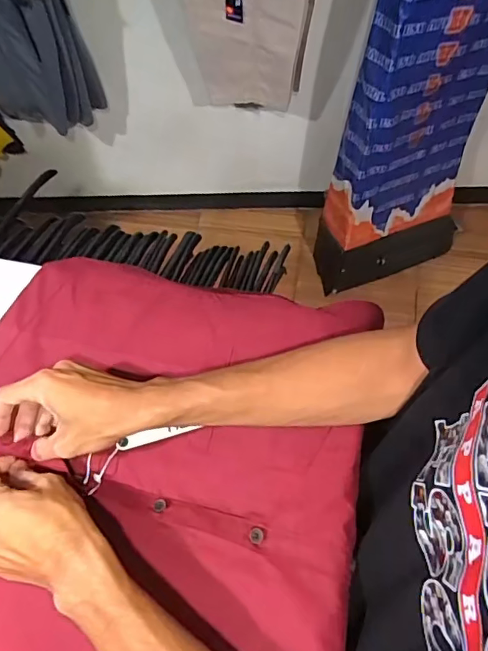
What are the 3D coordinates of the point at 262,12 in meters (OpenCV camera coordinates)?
(0.044, -0.712, 1.073)

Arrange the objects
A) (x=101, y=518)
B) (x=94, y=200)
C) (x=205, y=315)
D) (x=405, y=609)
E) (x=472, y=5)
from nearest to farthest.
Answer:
1. (x=405, y=609)
2. (x=101, y=518)
3. (x=205, y=315)
4. (x=472, y=5)
5. (x=94, y=200)

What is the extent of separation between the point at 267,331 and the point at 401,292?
1.206 metres

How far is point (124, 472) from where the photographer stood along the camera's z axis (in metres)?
0.484

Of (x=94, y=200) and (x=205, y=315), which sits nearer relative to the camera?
(x=205, y=315)

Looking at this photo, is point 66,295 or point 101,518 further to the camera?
point 66,295

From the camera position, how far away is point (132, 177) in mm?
1720

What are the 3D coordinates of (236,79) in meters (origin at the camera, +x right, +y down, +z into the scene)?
(-0.017, -0.651, 1.258)

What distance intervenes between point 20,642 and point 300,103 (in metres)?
1.433

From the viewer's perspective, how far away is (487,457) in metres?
0.268

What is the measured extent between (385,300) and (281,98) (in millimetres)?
712

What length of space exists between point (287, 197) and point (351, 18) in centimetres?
64.6

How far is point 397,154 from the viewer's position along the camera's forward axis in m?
1.310

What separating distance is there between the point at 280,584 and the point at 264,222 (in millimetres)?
1495

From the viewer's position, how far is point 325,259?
1.509 meters

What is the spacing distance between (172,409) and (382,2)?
1.026 metres

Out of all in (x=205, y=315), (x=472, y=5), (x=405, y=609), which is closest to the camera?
(x=405, y=609)

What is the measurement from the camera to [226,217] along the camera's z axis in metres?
1.804

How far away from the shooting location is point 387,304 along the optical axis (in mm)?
1605

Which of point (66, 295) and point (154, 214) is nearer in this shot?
point (66, 295)

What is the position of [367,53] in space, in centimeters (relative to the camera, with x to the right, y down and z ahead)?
(27.9, -61.7, 108.0)

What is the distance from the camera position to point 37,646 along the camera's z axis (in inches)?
17.28

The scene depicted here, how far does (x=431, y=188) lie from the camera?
4.882ft
